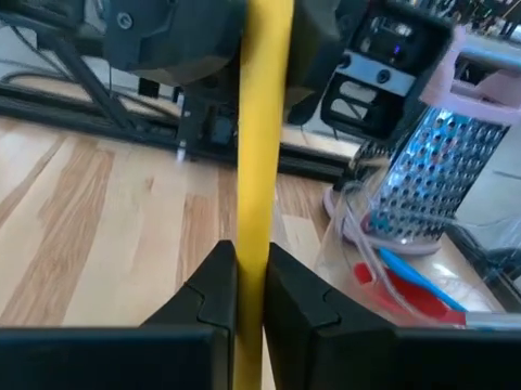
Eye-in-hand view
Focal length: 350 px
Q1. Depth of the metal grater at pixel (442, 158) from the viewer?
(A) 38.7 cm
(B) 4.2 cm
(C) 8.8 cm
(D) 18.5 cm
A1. A

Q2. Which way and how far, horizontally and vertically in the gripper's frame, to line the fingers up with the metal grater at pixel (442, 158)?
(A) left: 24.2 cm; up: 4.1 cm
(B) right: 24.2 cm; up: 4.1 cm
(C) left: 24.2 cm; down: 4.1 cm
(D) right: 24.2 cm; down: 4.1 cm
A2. D

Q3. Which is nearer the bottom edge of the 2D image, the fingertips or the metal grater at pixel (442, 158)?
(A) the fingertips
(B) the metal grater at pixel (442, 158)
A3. A

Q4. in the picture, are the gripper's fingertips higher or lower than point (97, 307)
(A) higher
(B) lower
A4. A

